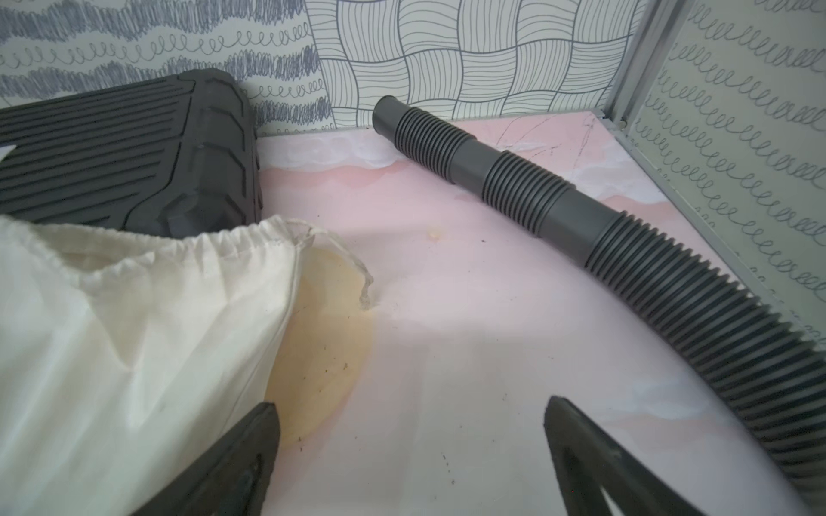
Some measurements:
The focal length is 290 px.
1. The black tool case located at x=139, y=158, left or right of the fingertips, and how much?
Looks like 20.3 cm to the left.
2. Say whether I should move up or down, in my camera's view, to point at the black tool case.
Go up.
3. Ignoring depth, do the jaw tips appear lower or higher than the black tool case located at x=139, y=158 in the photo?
In the photo, the jaw tips appear lower than the black tool case located at x=139, y=158.
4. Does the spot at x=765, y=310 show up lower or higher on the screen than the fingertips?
In the picture, the spot at x=765, y=310 appears higher than the fingertips.
